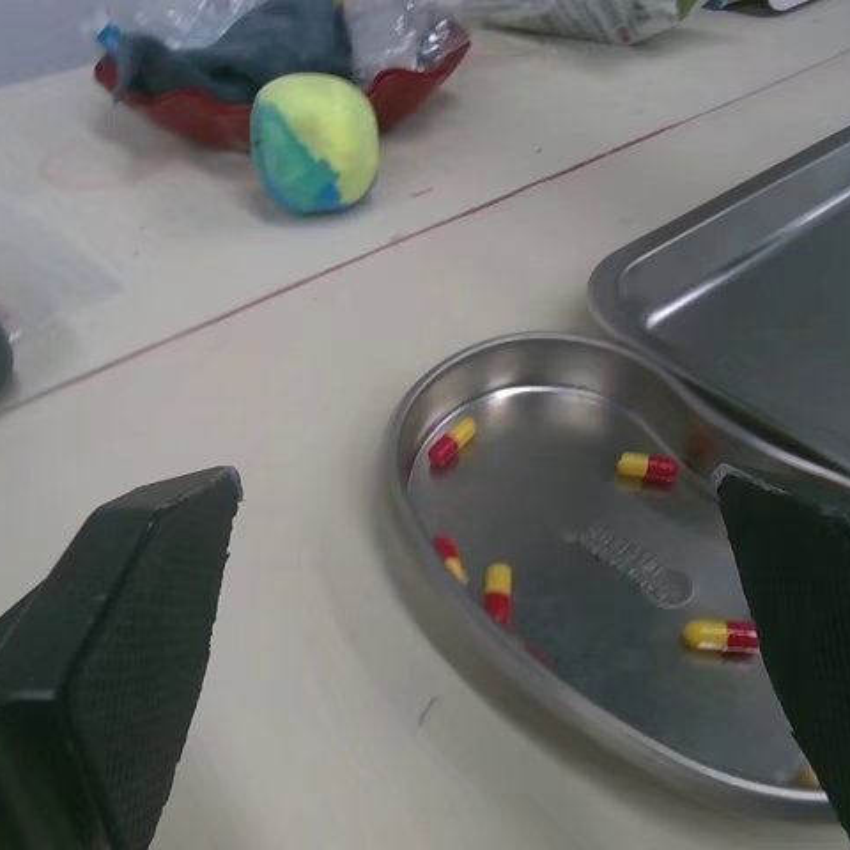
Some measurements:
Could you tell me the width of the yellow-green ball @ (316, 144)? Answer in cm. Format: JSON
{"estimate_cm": 6.5}
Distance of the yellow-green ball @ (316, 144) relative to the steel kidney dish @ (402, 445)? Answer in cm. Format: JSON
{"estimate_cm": 18.7}
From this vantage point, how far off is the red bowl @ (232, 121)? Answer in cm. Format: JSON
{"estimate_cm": 39.2}
